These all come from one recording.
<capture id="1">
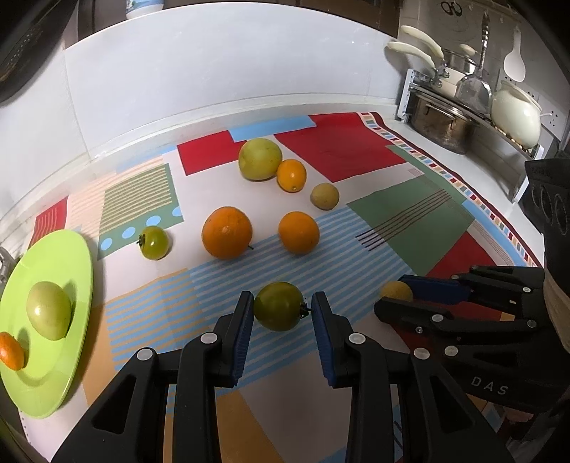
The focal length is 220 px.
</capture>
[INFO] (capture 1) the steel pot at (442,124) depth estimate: 15 inches
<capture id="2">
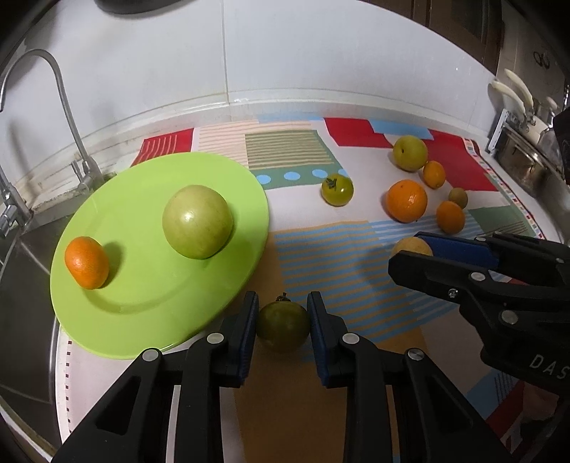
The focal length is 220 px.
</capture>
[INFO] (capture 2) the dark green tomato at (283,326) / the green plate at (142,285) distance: 4 inches
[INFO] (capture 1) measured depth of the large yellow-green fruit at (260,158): 9 inches
